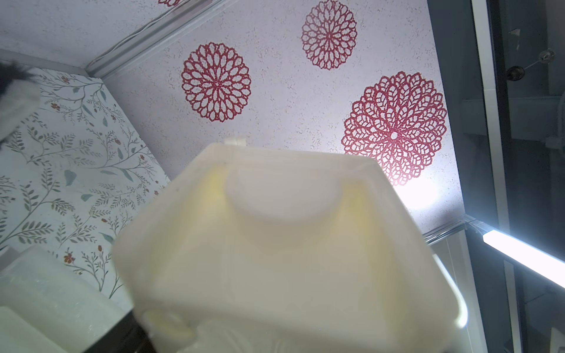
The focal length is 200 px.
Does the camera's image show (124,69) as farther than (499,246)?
No

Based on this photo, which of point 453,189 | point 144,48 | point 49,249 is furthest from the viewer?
point 453,189

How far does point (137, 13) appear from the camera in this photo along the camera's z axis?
18.79 inches

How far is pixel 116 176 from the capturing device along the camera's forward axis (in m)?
0.425

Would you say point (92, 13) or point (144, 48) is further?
point (144, 48)

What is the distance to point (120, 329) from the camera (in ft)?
0.205

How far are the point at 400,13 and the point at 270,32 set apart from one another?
0.398 m

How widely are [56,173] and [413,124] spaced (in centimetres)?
94.7

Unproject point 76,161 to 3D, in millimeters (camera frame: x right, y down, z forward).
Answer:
(-348, -24, 357)

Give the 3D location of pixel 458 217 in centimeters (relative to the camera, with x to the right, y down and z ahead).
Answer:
(79.5, 16.9, 82.5)

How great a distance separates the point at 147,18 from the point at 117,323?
671 millimetres

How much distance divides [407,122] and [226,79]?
0.632 meters

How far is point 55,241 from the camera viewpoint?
0.274m

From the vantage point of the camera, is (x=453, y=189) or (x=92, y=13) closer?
(x=92, y=13)

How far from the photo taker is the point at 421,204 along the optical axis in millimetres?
790

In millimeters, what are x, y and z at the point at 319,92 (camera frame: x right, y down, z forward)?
(164, -251, 644)

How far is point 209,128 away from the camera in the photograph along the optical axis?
0.650 m

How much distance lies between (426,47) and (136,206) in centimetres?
93.3

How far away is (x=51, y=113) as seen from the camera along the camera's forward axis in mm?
352

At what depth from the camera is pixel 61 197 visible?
307 mm

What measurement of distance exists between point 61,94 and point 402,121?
36.48 inches

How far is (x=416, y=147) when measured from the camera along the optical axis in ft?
2.363

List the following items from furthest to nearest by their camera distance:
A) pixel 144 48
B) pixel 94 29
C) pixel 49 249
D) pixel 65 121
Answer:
1. pixel 144 48
2. pixel 94 29
3. pixel 65 121
4. pixel 49 249
